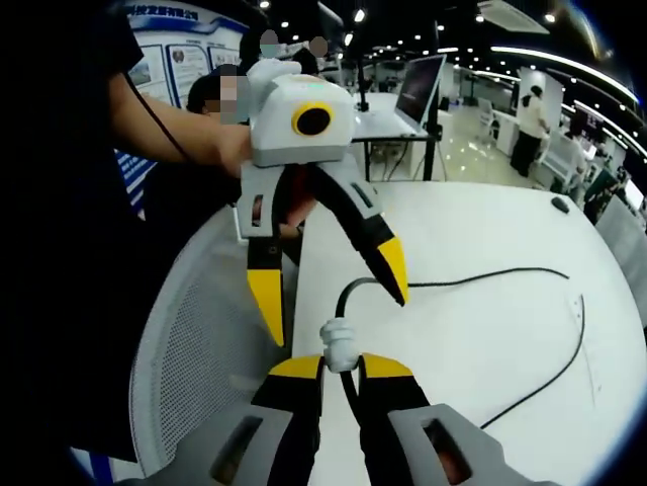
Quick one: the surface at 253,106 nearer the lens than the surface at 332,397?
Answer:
Yes.
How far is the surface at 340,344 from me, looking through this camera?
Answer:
4.5 inches.
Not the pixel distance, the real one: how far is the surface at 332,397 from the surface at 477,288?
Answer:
11.9 inches.
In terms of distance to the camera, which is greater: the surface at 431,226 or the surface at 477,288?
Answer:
The surface at 431,226.
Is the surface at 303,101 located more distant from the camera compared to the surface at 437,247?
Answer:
No.
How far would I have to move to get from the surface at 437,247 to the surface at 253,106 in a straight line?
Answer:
15.6 inches.
